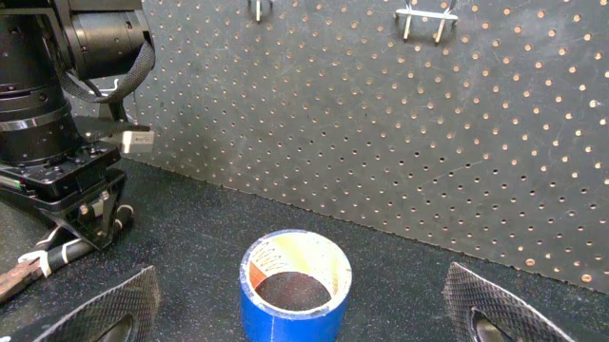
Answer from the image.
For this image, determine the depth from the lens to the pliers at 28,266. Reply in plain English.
From where the picture was taken, the pliers at 28,266 is about 26.8 centimetres away.

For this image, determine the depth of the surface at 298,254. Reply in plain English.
From where the picture was taken, the surface at 298,254 is about 29.5 centimetres away.

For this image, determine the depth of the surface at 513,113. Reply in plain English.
From where the picture was taken, the surface at 513,113 is about 29.2 centimetres away.

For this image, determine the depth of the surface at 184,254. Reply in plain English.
From where the picture was taken, the surface at 184,254 is about 31.8 centimetres away.

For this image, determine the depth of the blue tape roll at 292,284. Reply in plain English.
From where the picture was taken, the blue tape roll at 292,284 is about 29.6 centimetres away.

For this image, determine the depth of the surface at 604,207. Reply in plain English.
From where the picture was taken, the surface at 604,207 is about 29.5 centimetres away.

